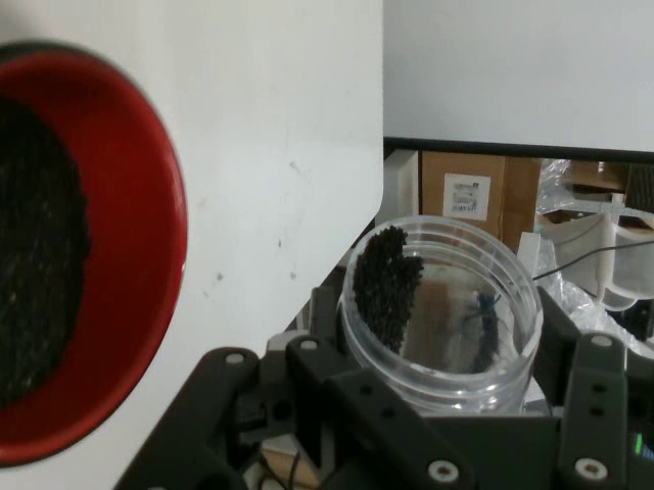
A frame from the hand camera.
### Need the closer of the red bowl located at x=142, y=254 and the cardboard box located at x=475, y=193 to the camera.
the red bowl

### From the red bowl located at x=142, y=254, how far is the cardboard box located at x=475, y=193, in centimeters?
Close to 112 centimeters.

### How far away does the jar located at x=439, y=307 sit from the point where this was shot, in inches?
Close to 9 inches.

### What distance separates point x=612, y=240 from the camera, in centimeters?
I'd say 238 centimeters.

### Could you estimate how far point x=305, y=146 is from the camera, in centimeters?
The depth is 57 centimeters.

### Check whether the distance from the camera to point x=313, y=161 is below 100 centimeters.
Yes

